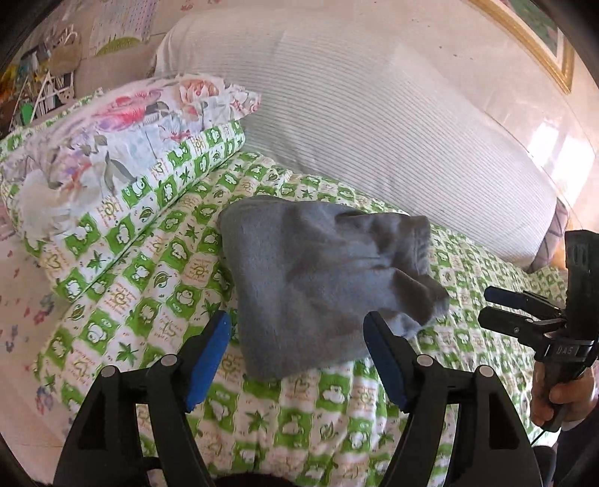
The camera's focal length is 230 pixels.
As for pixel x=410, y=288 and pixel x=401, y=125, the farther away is pixel x=401, y=125.
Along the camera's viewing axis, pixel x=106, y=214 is 0.20 m out.
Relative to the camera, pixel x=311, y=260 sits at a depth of 0.27 m.
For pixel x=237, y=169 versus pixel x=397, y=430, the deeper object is pixel x=237, y=169.
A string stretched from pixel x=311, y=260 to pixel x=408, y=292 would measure 0.14 m.
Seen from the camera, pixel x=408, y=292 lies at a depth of 0.28 m.
